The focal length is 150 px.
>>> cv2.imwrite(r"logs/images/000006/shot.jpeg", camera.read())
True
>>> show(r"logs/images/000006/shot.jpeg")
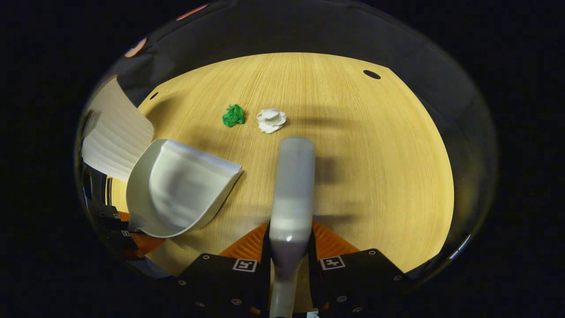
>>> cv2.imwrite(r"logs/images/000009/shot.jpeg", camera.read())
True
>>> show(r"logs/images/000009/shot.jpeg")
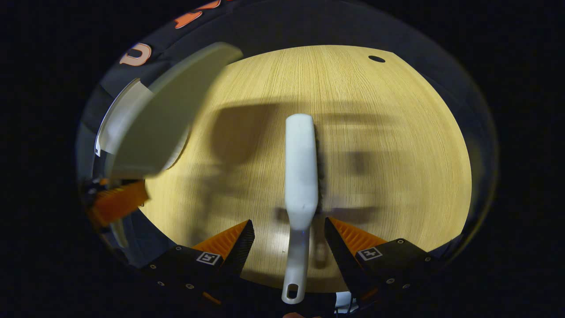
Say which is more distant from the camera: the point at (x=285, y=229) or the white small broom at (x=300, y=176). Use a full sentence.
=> Ranking the point at (x=285, y=229) and the white small broom at (x=300, y=176) by depth, the farther comes out as the point at (x=285, y=229).
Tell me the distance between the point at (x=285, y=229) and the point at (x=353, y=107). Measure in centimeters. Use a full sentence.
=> As the crow flies, the point at (x=285, y=229) to the point at (x=353, y=107) is 23.4 centimetres.
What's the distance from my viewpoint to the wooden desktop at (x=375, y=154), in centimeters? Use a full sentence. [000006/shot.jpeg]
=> From where the picture was taken, the wooden desktop at (x=375, y=154) is about 19.5 centimetres away.
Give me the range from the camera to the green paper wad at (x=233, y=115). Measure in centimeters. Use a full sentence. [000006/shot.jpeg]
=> From the lens, the green paper wad at (x=233, y=115) is about 21.6 centimetres away.
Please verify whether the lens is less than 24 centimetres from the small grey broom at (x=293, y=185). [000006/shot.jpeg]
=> Yes
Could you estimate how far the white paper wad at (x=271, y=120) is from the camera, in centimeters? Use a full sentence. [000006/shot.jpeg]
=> Looking through the camera, the white paper wad at (x=271, y=120) is about 19.5 centimetres away.
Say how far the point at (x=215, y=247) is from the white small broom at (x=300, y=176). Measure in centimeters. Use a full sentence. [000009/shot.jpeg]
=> The distance from the point at (x=215, y=247) to the white small broom at (x=300, y=176) is 11.2 centimetres.
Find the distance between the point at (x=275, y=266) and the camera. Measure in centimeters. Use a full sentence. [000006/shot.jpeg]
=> The image puts the point at (x=275, y=266) at a depth of 11.0 centimetres.
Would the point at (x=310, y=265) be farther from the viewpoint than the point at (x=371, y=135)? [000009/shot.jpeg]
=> No
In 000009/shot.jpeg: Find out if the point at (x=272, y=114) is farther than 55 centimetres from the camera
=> No
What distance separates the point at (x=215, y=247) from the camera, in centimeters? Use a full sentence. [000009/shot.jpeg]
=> The depth of the point at (x=215, y=247) is 8.3 centimetres.
